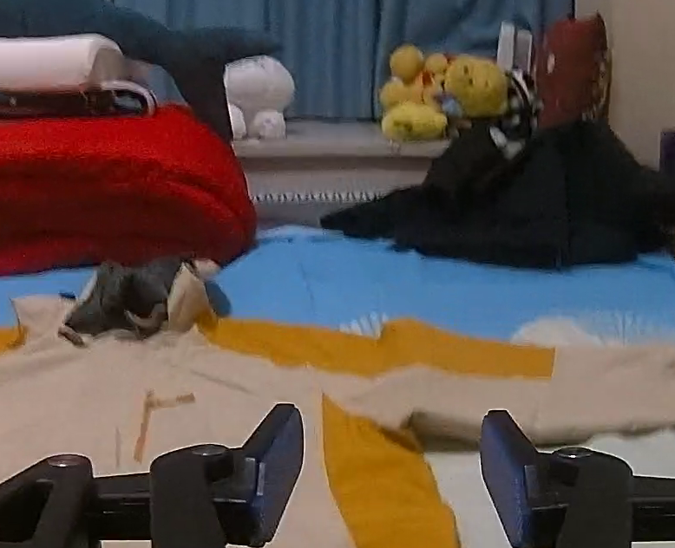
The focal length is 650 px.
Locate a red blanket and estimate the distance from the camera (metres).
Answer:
[87,192], 0.971 metres

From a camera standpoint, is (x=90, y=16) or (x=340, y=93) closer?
(x=90, y=16)

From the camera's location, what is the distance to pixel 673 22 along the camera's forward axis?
151.5 cm

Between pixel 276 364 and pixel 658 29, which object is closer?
pixel 276 364

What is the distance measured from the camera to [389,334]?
0.737m

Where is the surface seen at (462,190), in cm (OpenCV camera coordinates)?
(23.3, -15.8, 120.3)

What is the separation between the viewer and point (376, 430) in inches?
21.97

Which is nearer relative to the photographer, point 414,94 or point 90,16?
point 90,16

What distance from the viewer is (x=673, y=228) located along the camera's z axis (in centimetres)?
109.4

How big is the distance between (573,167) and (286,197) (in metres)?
0.699

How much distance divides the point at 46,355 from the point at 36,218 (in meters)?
0.388

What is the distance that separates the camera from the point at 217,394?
2.087 feet

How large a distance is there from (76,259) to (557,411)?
79.5 cm

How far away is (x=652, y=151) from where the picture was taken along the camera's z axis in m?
1.587

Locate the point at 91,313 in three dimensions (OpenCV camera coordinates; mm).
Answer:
(-297, 47, 743)

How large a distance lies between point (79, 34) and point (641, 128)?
4.573 ft

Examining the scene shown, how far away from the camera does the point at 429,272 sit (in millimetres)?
1040

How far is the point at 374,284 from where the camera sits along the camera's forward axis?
0.984m
